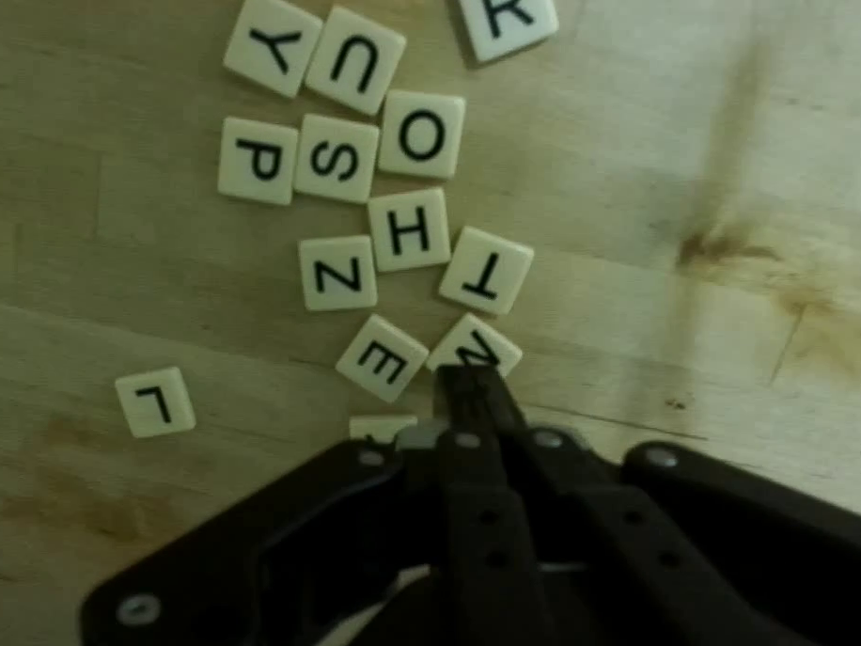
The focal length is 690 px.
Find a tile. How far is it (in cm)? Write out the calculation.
Location: (360, 45)
Opposite edges: (317, 45), (392, 77)
Span in pixels = sqrt((392 - 317)^2 + (77 - 45)^2) = 82 px
Actual span ≈ 1.9 cm
Depth = focal length * actual span / span in pixels = 690 * 1.9 / 82 = 16.0 cm
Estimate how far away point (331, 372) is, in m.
0.19
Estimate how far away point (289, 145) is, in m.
0.17
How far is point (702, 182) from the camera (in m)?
0.17
